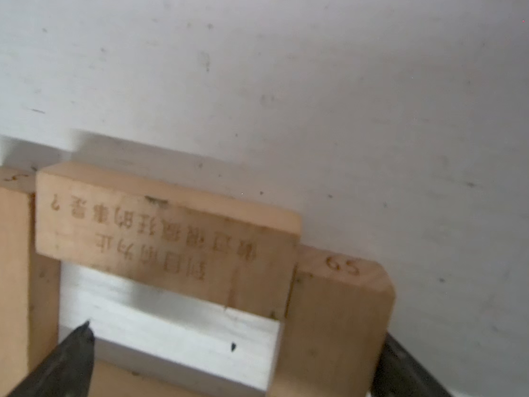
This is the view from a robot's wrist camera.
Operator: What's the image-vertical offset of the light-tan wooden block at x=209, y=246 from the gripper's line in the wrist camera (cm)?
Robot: 4.0 up
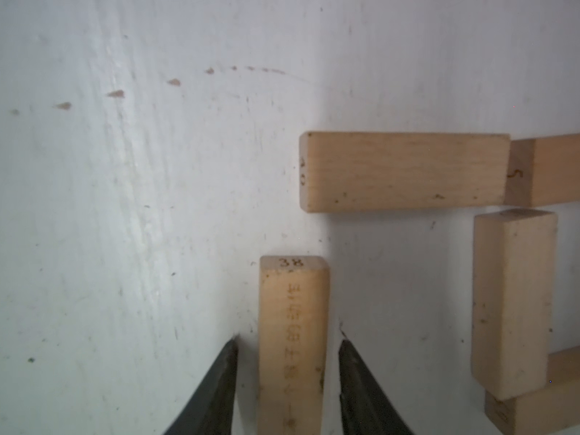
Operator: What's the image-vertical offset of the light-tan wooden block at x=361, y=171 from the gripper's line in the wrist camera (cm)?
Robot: 6.4 up
